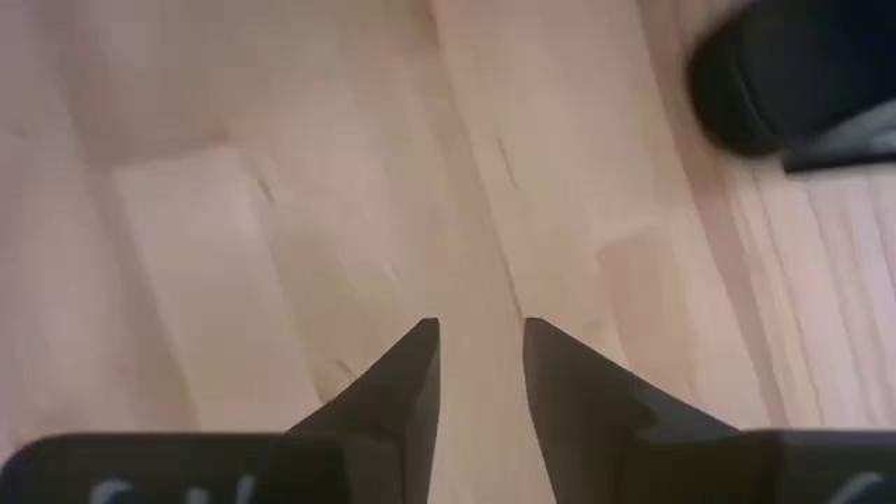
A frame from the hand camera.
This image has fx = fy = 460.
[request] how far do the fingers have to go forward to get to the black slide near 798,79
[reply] Around 14.6cm.
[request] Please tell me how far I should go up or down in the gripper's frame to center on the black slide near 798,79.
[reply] 5.9cm up.
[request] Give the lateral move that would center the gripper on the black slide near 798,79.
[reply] 16.4cm right.
